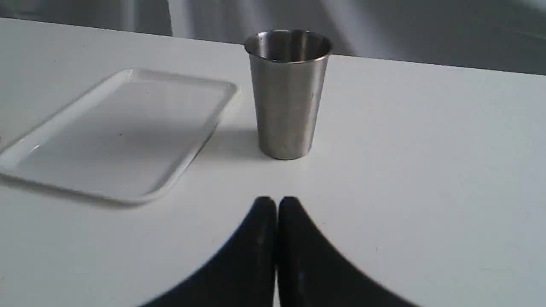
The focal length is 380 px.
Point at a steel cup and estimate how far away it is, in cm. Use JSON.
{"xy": [288, 93], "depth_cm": 37.0}
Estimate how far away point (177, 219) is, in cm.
34.5
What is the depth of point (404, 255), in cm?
32.3
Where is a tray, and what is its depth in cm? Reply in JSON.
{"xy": [119, 136], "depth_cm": 44.8}
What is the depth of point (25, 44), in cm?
66.4
